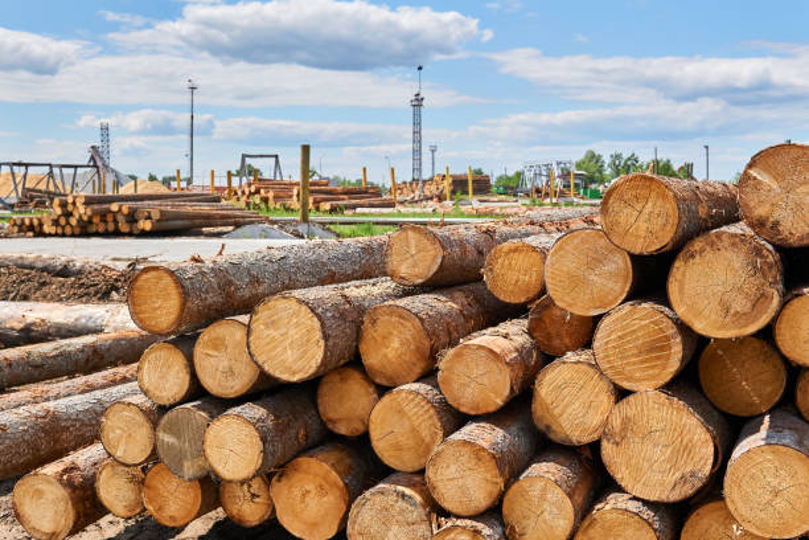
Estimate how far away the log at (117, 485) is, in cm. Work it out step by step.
Edges: (115, 460), (115, 516)
Physical size ≈ 33.0 cm
Size in the image = 516 - 460 = 56 px
Focal length ≈ 730 px
Depth = focal length × physical size / size in the image = 730 × 33.0 / 56 = 430.2 cm
